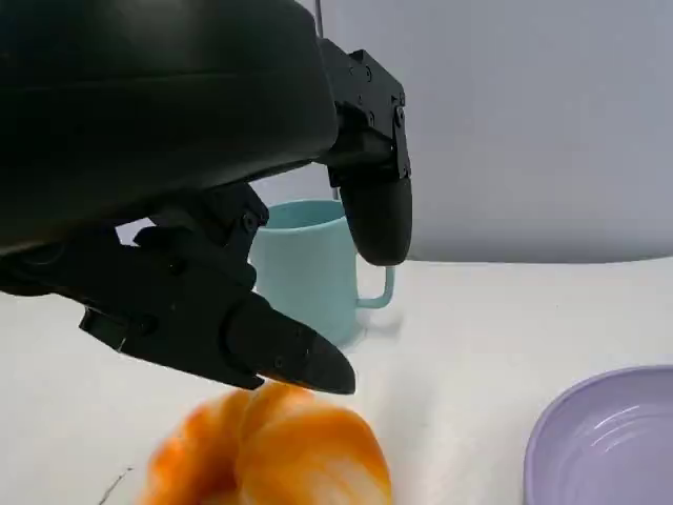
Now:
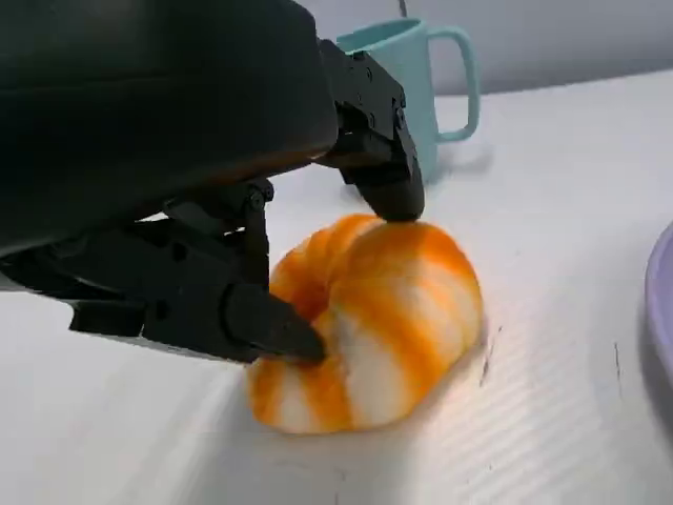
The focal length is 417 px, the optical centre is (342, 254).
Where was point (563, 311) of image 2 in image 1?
[460, 489]
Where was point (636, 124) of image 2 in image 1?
[515, 306]
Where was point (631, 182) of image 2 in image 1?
[513, 360]
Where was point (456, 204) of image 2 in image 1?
[370, 367]
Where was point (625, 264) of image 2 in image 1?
[510, 442]
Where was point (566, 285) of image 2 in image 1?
[463, 461]
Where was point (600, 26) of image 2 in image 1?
[486, 220]
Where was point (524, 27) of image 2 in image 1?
[429, 211]
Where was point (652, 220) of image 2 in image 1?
[529, 399]
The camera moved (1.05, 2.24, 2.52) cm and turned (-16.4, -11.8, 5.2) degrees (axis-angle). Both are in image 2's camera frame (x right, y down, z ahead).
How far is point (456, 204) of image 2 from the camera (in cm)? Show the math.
Match in image 1: (370, 367)
Lens distortion: small
Without the rotation = (370, 367) rotated by (16.4, 11.8, -5.2) degrees = (462, 240)
Disparity in y = 240 - 204 = 36 px
Pixels from centre = 240 - 254 = -14 px
Depth = (focal length * move down - pixels from centre * move ahead) / disparity = (417 * 2.24 - (-14) * 2.52) / 36 = (934.08 - (-35.28)) / 36 = 969.36 / 36 = 26.9 cm
